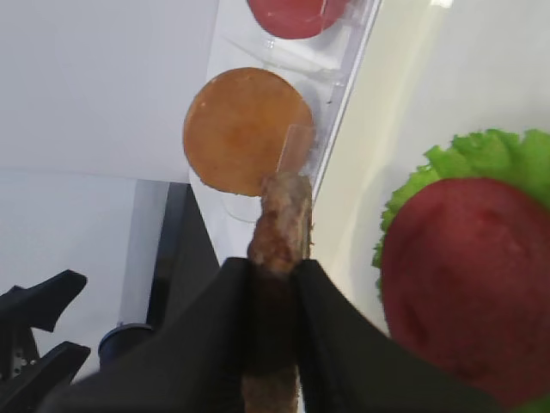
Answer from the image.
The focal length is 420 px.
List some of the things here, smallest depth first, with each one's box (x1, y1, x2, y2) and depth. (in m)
- green lettuce leaf: [372, 129, 550, 268]; 0.139 m
- red tomato: [382, 178, 550, 407]; 0.148 m
- black plastic part: [0, 342, 90, 413]; 0.289 m
- orange round disc: [183, 68, 314, 196]; 0.297 m
- clear plastic container: [207, 0, 380, 222]; 0.322 m
- black plastic part: [0, 270, 87, 332]; 0.367 m
- black plastic part: [98, 324, 154, 368]; 0.419 m

